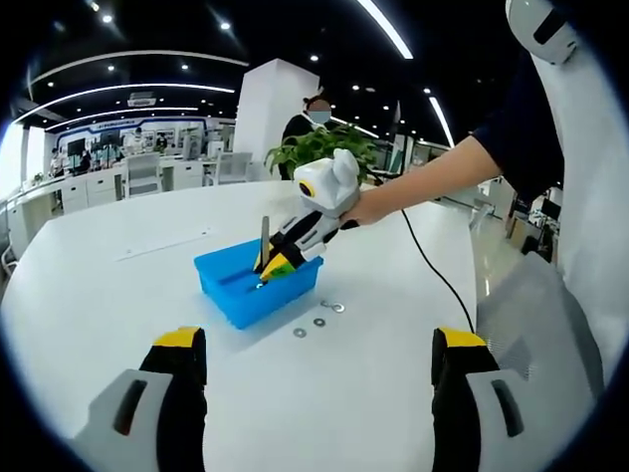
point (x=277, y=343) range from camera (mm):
225
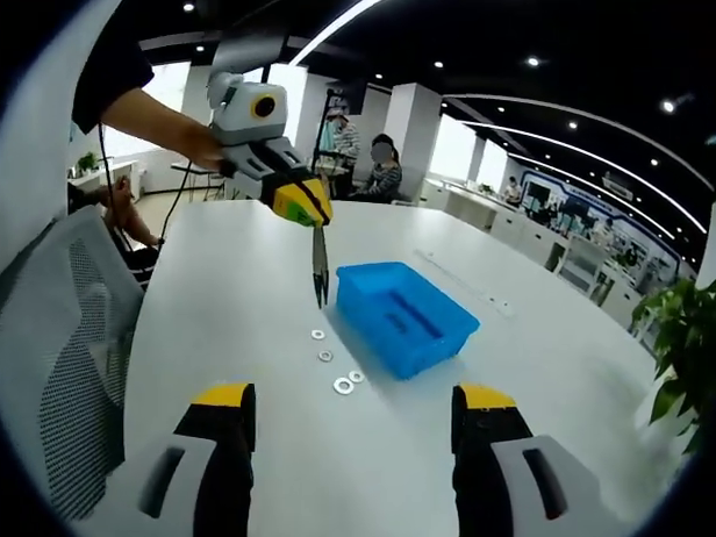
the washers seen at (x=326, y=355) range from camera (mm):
256
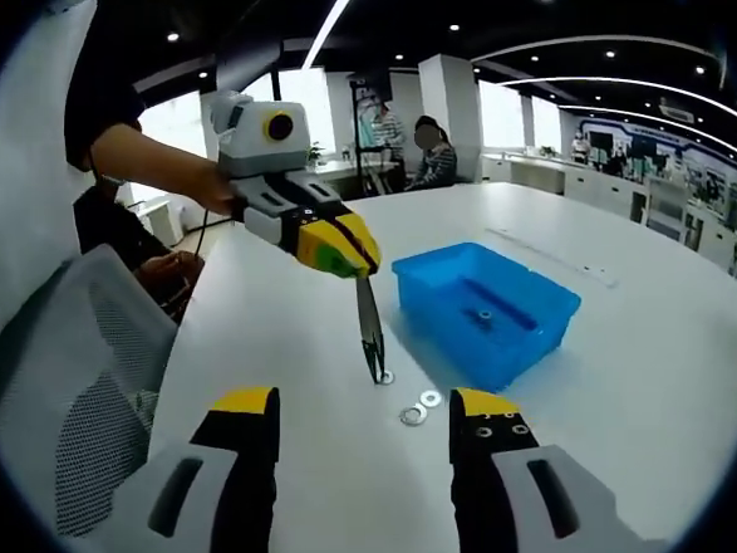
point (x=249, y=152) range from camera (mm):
175
